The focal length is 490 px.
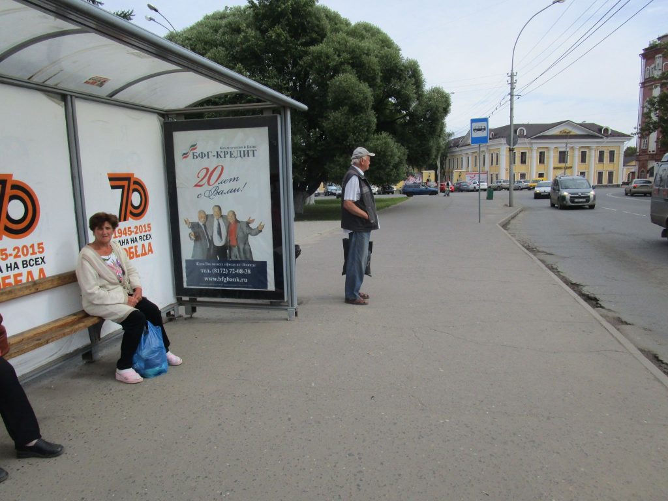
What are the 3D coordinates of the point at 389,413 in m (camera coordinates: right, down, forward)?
(0.39, 1.15, 3.48)

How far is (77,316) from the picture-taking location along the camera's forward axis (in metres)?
4.13

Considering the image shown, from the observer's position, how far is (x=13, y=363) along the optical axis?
376 centimetres

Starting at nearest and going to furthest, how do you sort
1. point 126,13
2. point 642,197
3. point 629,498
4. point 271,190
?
point 629,498 < point 271,190 < point 126,13 < point 642,197

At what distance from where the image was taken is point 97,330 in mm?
4504

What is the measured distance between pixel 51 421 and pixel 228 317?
2680mm

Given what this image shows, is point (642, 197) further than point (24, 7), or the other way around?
point (642, 197)

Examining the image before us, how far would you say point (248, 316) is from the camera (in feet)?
19.7

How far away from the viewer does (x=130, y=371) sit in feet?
13.3

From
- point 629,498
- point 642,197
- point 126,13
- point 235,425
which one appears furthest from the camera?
point 642,197

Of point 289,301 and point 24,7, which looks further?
point 289,301

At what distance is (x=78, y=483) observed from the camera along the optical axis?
2.75 metres

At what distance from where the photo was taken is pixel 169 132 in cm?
551

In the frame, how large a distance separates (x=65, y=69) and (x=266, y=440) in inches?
133

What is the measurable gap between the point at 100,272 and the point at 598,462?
3.85 metres

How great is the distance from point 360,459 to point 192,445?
1.06m

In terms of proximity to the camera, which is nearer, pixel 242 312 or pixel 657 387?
pixel 657 387

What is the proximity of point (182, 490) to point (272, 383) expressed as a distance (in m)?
1.39

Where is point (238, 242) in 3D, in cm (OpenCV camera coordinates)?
(-109, -9, 560)

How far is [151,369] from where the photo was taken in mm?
4125

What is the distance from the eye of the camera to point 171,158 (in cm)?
555

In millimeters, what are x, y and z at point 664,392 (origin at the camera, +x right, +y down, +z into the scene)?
(2549, 1095, 3805)

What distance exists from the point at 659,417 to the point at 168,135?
5.22m
